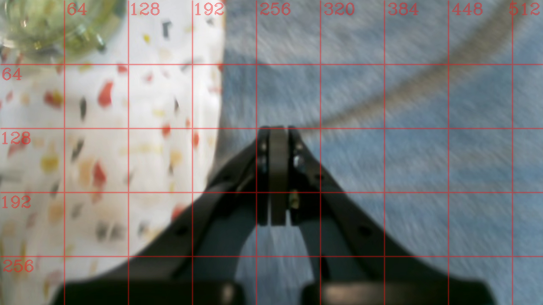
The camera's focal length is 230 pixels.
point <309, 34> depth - 6.7 in.
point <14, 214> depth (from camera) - 6.1 in.
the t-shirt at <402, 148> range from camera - 6.5 in.
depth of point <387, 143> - 6.5 in.
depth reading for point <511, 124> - 6.6 in.
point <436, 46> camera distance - 6.8 in.
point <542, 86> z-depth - 6.8 in.
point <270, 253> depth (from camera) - 6.2 in.
